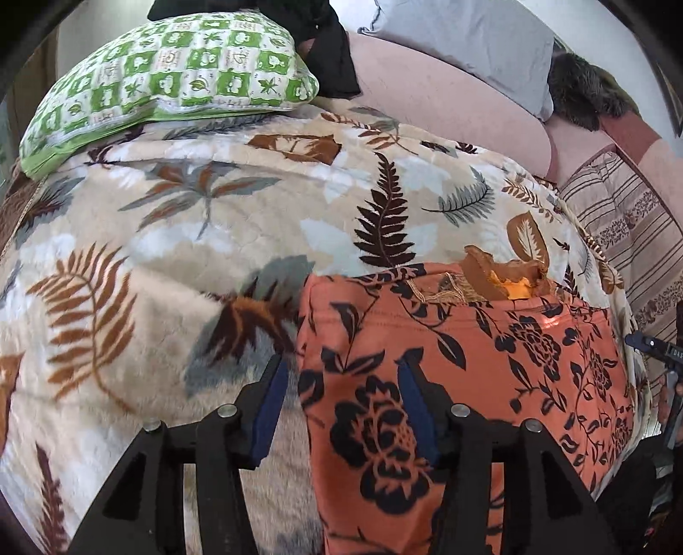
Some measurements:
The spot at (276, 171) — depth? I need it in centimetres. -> 26.8 centimetres
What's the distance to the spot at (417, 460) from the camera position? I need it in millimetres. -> 97 millimetres
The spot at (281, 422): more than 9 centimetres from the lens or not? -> yep
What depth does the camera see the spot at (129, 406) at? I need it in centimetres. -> 10.5 centimetres
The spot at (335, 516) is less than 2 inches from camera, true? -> nope
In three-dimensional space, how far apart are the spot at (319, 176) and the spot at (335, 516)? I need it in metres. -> 0.304 metres
